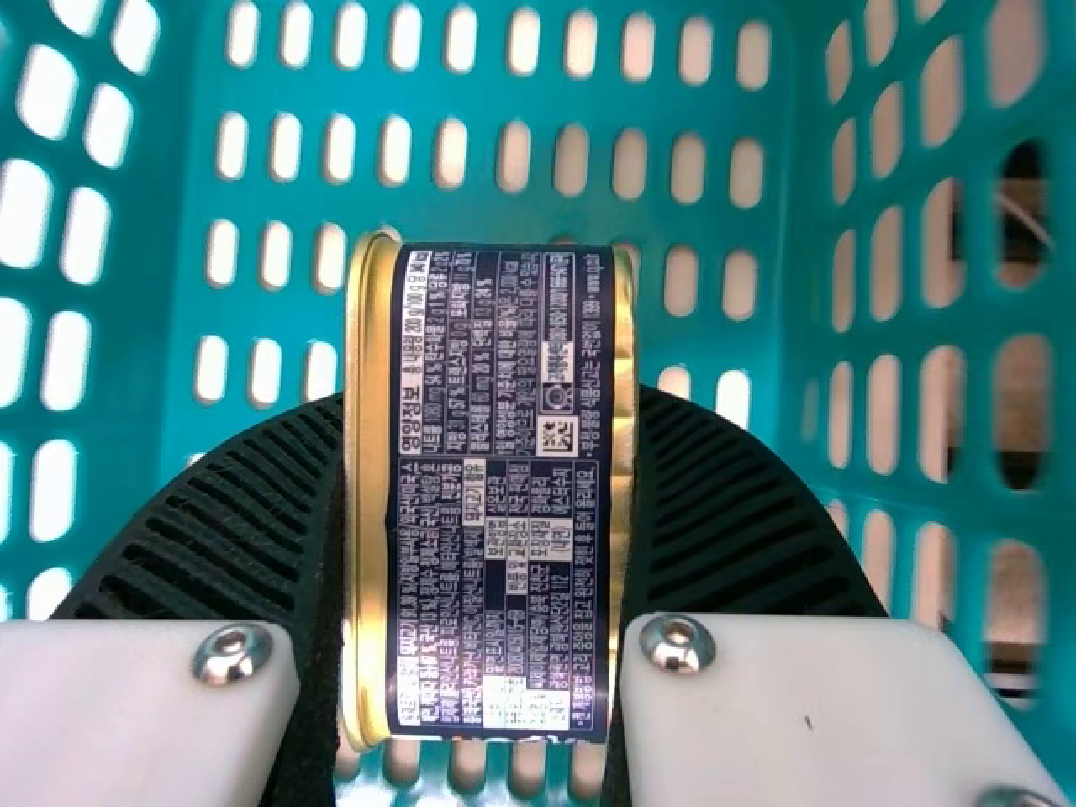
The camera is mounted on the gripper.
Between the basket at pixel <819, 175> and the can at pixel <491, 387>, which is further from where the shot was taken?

basket

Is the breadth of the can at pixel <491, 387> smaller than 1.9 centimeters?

No

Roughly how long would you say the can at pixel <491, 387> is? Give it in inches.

3

